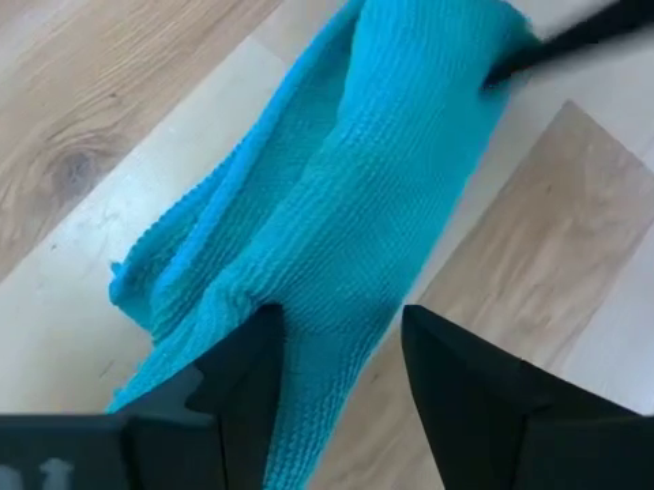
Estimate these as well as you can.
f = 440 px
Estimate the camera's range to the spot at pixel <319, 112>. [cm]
12.8 cm
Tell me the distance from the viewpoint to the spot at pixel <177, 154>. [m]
0.134 m
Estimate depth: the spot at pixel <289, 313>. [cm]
10.6 cm
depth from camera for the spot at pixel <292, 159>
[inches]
4.9 in
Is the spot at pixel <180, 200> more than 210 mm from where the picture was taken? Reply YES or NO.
NO
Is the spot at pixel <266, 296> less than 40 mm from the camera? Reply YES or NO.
NO
